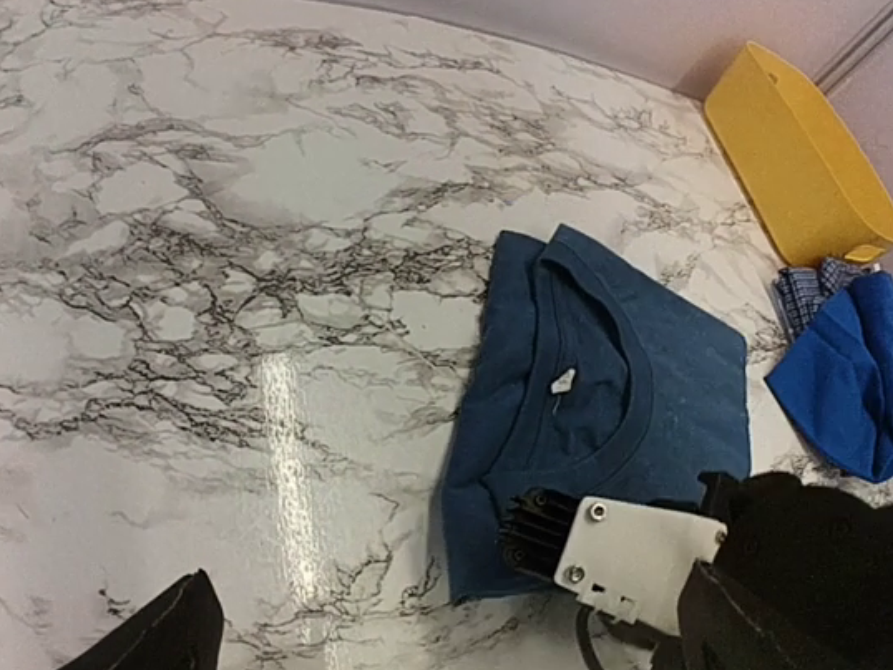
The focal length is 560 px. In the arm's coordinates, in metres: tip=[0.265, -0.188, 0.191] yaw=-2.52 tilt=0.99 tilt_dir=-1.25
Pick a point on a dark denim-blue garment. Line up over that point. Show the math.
Dark denim-blue garment: at (651, 417)
Spot straight below the gripper: (298, 602)
Error right in the image ~ 0.217 m
Error up in the image ~ 0.114 m
Image right, in the arm's axes = (cos(yaw), sin(yaw)) = (cos(-2.52), sin(-2.52)) = (-0.813, -0.582)
Image up, in the arm's axes = (-sin(yaw), cos(yaw)) = (0.582, -0.813)
Move = error right * image right + error up * image up = 0.217 * (-0.813, -0.582) + 0.114 * (0.582, -0.813) = (-0.110, -0.219) m
New position = tip + move = (0.265, -0.188) + (-0.110, -0.219) = (0.155, -0.407) m
Length of the move = sqrt((-0.110)**2 + (-0.219)**2) = 0.245 m
Lined up already (within 0.02 m)? 0.245 >= 0.02, so no
